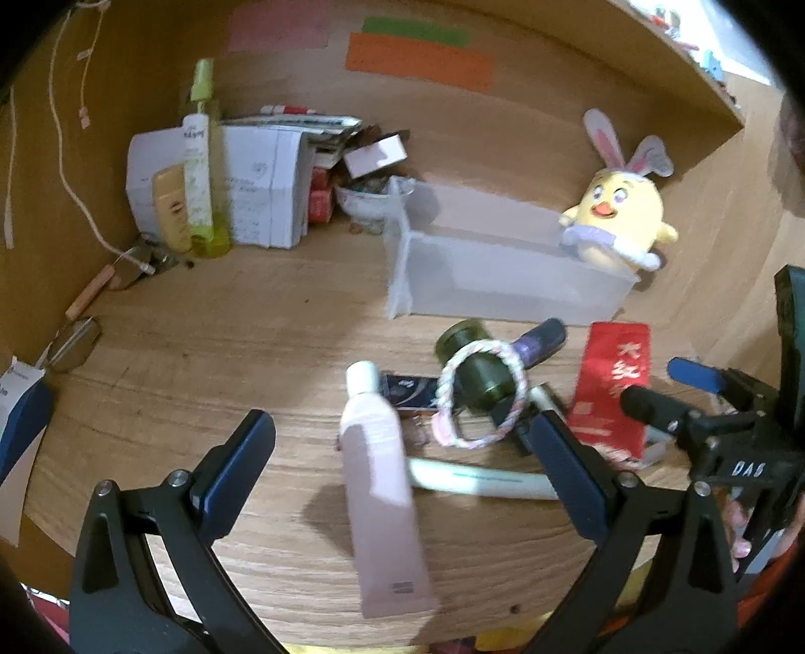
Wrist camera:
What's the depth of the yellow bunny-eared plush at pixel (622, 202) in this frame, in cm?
around 33.9 centimetres
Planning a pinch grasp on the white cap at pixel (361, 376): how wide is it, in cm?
around 2.0 centimetres
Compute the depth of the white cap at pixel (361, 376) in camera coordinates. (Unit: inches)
around 7.2 inches
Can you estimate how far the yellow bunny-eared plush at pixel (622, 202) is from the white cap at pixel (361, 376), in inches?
around 17.0 inches
